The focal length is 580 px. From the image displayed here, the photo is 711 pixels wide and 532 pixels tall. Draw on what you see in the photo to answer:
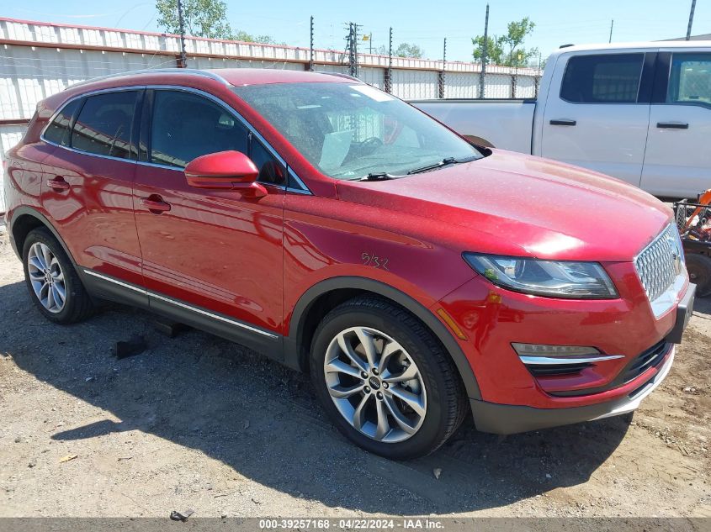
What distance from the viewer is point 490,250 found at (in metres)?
2.44

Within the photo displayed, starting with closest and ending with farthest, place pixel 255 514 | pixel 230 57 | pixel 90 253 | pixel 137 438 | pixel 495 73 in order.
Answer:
1. pixel 255 514
2. pixel 137 438
3. pixel 90 253
4. pixel 230 57
5. pixel 495 73

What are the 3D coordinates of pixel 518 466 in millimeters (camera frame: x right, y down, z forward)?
(817, 1007, 2904)

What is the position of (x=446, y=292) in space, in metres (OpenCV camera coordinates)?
(0.39, 0.12, 2.49)

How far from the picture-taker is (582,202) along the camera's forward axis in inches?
114

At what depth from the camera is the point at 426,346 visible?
2.62 m

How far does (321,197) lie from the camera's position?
295 centimetres

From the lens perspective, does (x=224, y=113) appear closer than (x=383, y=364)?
No

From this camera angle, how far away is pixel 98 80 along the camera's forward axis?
4.36 metres

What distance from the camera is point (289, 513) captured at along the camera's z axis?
2631mm

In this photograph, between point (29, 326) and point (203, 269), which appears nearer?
point (203, 269)

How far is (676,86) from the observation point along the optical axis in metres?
5.89

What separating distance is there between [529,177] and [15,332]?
4135mm

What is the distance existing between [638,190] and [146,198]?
302cm

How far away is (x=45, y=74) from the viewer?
8266 millimetres

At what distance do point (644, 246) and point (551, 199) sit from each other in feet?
1.60

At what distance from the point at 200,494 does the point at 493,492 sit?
4.56ft

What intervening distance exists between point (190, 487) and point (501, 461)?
1554mm

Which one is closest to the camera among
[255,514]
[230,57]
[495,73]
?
[255,514]

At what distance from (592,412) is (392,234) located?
3.84 ft

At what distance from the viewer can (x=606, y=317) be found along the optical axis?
2.42 m

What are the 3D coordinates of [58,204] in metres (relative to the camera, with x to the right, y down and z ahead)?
(-2.20, -0.45, 4.29)

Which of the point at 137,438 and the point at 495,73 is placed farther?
the point at 495,73
